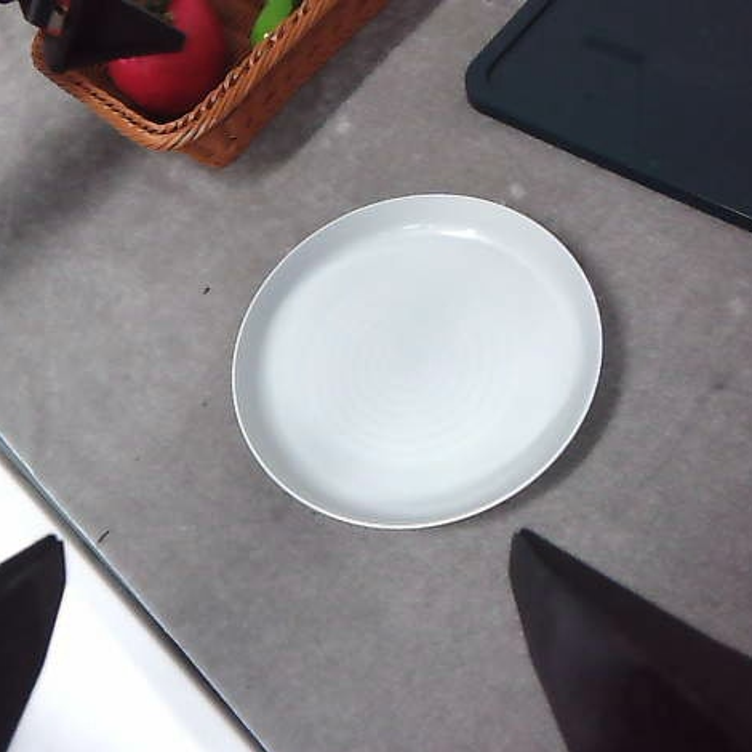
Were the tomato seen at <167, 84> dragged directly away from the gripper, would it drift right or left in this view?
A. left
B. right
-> A
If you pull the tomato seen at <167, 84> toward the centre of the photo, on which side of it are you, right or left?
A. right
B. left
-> A
